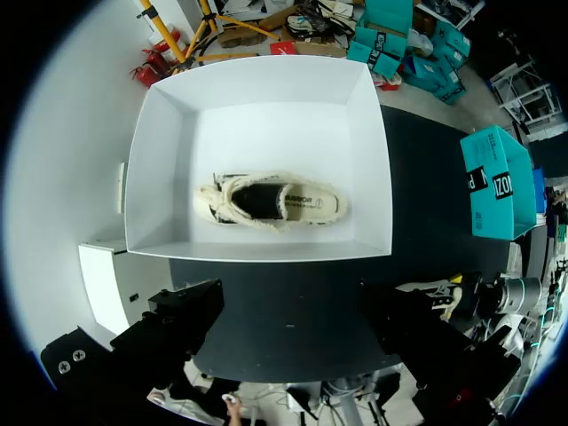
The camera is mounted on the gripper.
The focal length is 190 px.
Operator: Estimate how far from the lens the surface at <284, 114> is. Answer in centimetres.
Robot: About 34.0 centimetres.
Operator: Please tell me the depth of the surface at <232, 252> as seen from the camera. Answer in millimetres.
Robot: About 251 millimetres.
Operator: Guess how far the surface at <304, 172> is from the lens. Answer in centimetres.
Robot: About 34.1 centimetres.
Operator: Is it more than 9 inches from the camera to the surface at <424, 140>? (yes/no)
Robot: Yes.
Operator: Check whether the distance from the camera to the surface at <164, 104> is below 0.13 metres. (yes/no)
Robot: No.
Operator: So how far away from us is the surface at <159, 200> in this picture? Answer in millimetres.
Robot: About 295 millimetres.
